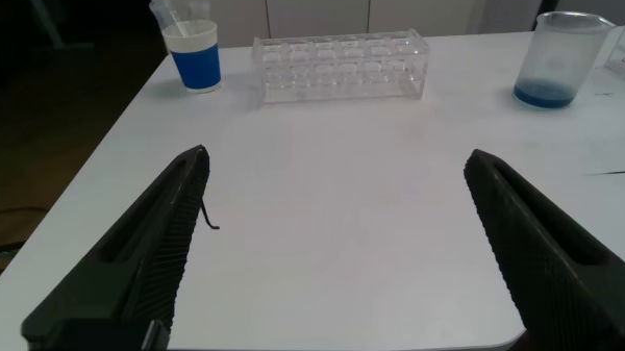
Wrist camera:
Measured from the camera, the farther of the point at (113, 300) and the point at (404, 207) is the point at (404, 207).
From the lens, the point at (15, 191) is about 148.7 cm away.
The distance between the lens and the point at (449, 29) is 114.7 cm.
The point at (240, 74) is at a depth of 56.2 cm.
